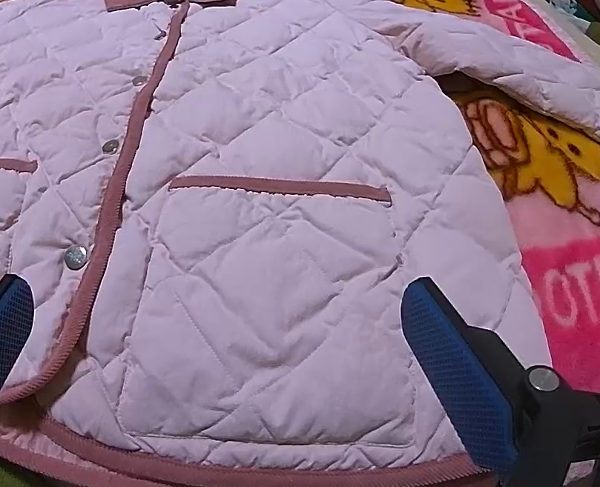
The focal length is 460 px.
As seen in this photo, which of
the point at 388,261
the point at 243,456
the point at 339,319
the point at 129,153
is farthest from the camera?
the point at 129,153

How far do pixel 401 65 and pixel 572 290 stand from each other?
233 millimetres

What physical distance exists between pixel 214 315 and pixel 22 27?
1.384 feet

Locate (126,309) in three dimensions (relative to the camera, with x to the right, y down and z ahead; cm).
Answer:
(-7.9, 3.3, 20.0)

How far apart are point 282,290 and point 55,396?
11.7cm

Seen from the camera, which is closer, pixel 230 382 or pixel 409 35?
pixel 230 382

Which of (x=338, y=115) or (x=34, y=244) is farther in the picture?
(x=338, y=115)

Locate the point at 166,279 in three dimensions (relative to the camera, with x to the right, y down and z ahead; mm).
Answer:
(-63, 18, 212)

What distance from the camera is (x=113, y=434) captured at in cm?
17.5

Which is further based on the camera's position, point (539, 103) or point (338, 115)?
point (539, 103)

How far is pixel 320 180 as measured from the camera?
0.26m

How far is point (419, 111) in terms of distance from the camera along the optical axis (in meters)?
0.31

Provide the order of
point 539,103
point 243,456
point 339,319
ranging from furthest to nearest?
point 539,103, point 339,319, point 243,456

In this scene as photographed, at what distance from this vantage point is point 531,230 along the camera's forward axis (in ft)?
0.96

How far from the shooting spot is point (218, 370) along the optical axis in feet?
0.62

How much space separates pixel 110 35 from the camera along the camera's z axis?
38.4cm

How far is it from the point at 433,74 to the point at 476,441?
373mm

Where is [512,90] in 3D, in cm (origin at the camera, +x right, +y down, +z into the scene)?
(20.2, -12.9, 37.3)

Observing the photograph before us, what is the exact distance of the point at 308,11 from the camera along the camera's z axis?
41.8 cm

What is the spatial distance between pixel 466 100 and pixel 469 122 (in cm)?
3.4

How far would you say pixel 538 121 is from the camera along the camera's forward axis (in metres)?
0.37

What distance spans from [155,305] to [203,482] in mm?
86

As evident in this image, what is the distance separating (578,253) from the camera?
0.28 m
